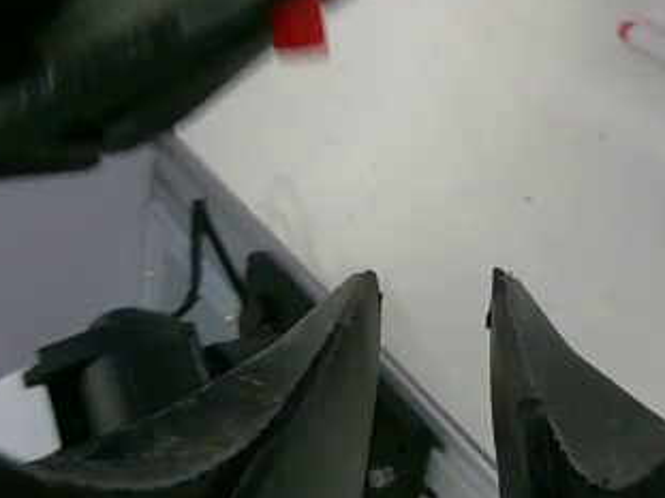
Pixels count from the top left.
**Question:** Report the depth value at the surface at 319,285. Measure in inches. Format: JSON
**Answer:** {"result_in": 20.2}

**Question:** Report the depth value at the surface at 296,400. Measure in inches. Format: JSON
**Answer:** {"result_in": 3.6}

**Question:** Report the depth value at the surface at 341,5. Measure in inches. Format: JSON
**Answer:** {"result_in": 18.1}

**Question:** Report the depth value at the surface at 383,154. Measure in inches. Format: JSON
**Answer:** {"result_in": 17.3}

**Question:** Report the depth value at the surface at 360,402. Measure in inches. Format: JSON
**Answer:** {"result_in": 5.1}

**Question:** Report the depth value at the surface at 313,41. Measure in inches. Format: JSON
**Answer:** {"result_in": 5.3}

